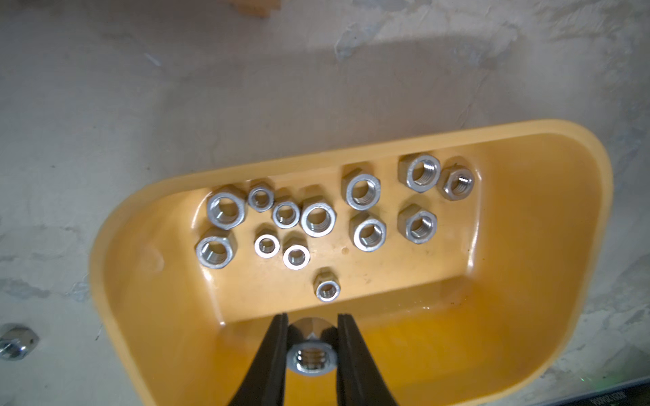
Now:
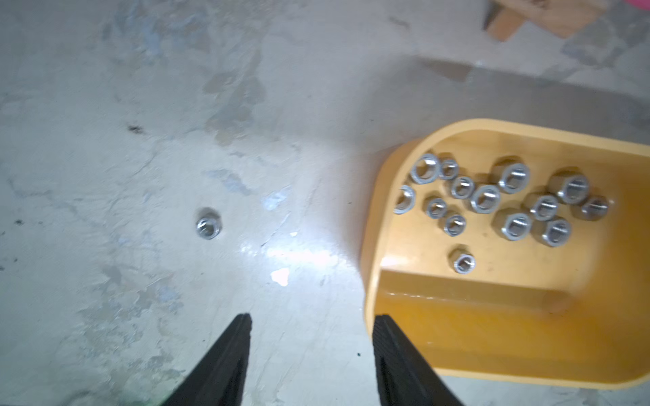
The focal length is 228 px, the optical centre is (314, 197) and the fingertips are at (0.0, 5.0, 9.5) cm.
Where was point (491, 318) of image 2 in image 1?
[384, 332]
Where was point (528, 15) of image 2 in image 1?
out of view
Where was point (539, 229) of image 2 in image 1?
[401, 227]
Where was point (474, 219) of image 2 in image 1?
[320, 240]
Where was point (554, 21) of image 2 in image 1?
out of view
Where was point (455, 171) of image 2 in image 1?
[269, 198]
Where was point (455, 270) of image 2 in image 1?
[319, 299]
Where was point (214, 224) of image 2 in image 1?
[17, 343]
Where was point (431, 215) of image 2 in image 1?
[265, 254]
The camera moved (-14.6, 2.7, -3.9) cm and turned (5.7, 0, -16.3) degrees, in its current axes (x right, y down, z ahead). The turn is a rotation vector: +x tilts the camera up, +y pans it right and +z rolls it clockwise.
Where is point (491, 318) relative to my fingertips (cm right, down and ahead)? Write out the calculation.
Same point in image 1: (384, 332)
Lens distortion: small
Corrected for the turn = (384, 332) rotated by (-5.7, 0, 16.3) degrees = (342, 380)
Parallax in x = 342 - 491 = -149 px
Pixels from centre = 342 - 314 = 28 px
Depth = (focal length * move right - pixels from centre * move ahead) / parallax = (228 * (-14.6) - 28 * (-3.9)) / (-149) = (-3328.8 - (-109.2)) / (-149) = -3219.6 / (-149) = 21.6 cm
Right of the camera ~ 16.9 cm
Down from the camera ~ 10.9 cm
Offset = (right, down, depth) - fingertips = (16.9, 10.9, 21.6) - (0.0, 5.0, 9.5) = (16.9, 5.9, 12.1) cm
Between the fingers? no
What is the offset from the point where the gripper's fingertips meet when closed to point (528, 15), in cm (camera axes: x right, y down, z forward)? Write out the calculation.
Same point in image 1: out of view, so can't triangulate
Depth ~ 13.2 cm
Right of the camera ~ 12.5 cm
Down from the camera ~ -9.9 cm
Offset = (right, down, depth) - fingertips = (12.5, -9.9, 13.2) - (0.0, 5.0, 9.5) = (12.5, -14.9, 3.7) cm
Between the fingers? no
